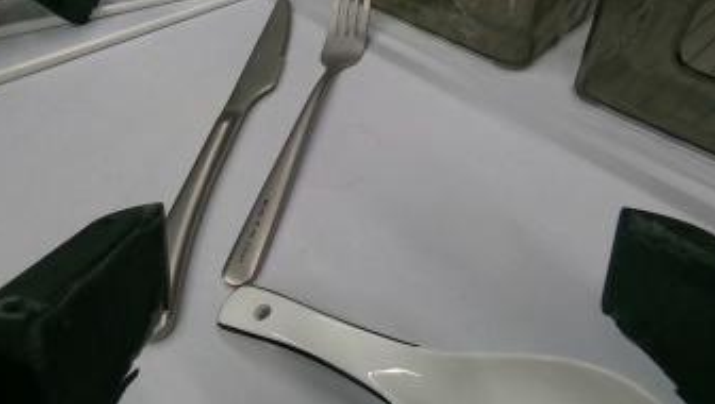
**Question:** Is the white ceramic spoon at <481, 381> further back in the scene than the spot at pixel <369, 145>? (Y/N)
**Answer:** N.

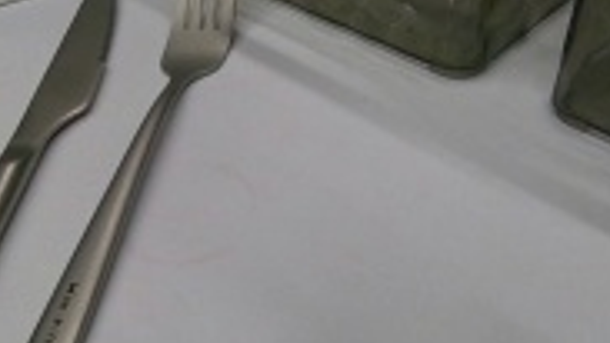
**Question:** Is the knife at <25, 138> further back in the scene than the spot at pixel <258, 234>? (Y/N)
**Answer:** Y.

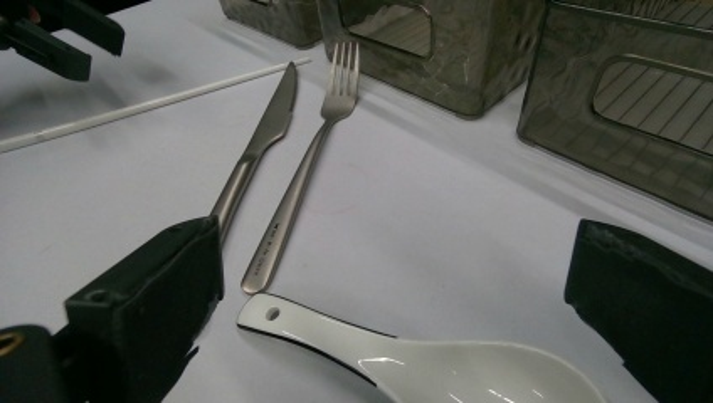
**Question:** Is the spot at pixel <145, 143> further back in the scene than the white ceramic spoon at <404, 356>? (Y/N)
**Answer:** Y.

